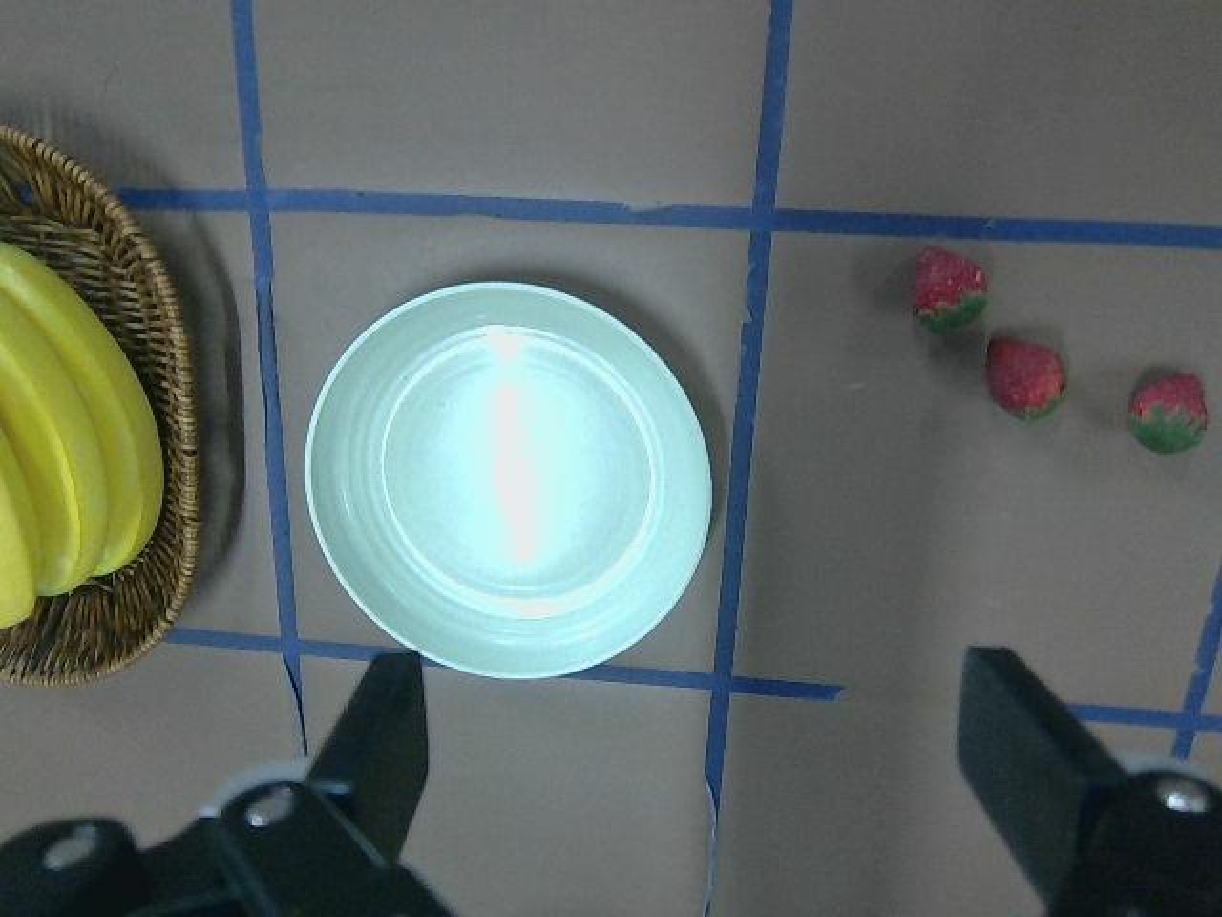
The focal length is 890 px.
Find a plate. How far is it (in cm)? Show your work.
Position in the image: (510, 486)
Opposite edges: (306, 480), (709, 480)
Size in the image = 709 - 306 = 403 px
Real size ≈ 19.5 cm
Distance = focal length · real size / size in the image = 890 · 19.5 / 403 = 43.1 cm
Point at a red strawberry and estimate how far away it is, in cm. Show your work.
Position in the image: (951, 285)
Opposite edges: (949, 253), (949, 329)
Size in the image = 329 - 253 = 76 px
Real size ≈ 3.3 cm
Distance = focal length · real size / size in the image = 890 · 3.3 / 76 = 38.6 cm
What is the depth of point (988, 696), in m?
0.133
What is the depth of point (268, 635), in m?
0.490
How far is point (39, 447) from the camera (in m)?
0.379
